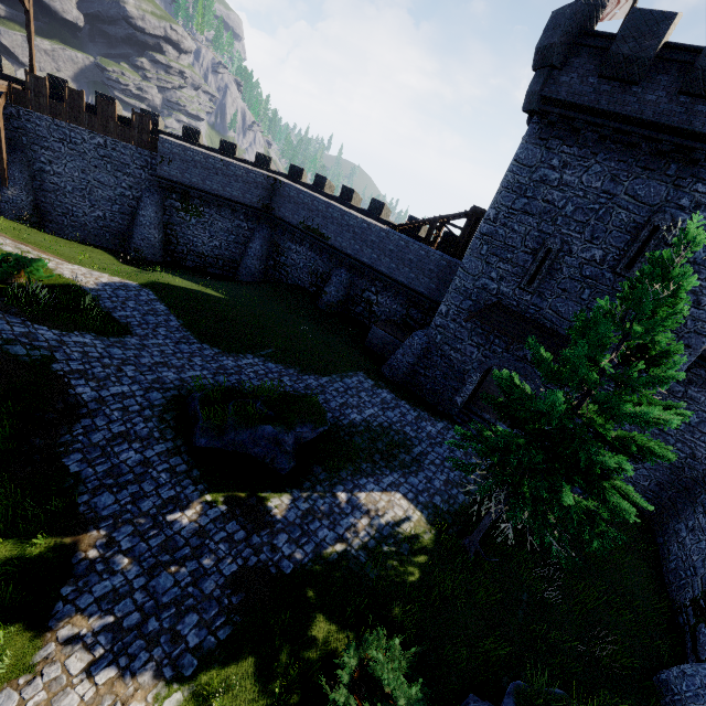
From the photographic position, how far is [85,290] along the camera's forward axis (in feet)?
56.0

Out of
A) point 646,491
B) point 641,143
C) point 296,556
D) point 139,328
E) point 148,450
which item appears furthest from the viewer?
point 646,491

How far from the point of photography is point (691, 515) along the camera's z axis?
15.6 meters

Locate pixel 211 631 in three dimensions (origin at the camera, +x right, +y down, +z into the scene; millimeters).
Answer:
(-3087, 6066, 7688)

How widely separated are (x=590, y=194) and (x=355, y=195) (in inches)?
716

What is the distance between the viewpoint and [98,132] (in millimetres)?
24125

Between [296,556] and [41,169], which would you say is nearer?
[296,556]

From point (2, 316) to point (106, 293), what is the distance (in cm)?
625

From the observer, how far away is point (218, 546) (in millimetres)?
9195

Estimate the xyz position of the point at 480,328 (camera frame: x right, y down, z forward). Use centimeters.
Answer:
(634, -123, 1756)

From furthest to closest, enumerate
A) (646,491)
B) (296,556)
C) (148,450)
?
(646,491) → (148,450) → (296,556)

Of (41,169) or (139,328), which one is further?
(41,169)

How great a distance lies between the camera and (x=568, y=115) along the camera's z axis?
13570 millimetres

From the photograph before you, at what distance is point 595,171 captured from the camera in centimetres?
1381

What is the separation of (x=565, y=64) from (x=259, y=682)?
21.1m

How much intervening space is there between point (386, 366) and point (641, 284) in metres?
13.6

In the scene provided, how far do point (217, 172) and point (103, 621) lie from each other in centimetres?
2697

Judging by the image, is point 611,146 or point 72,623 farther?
point 611,146

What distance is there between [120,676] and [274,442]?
19.7ft

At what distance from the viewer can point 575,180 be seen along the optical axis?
1422 centimetres

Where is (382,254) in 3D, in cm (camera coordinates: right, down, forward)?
(191, -646, 2309)

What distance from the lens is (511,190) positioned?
15539mm

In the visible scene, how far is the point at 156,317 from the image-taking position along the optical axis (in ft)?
56.3
